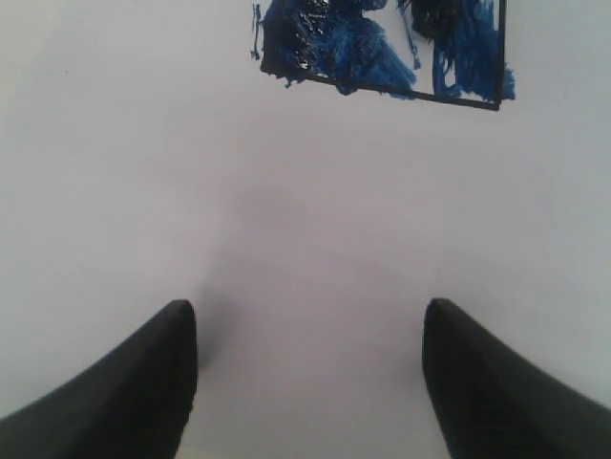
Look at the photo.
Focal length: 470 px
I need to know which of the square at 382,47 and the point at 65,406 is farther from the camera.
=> The square at 382,47
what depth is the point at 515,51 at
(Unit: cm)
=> 16.6 cm
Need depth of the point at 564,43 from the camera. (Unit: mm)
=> 168 mm
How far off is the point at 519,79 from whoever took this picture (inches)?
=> 6.4 in
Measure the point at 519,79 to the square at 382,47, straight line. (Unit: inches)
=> 1.9 in
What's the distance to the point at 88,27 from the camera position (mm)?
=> 171 mm
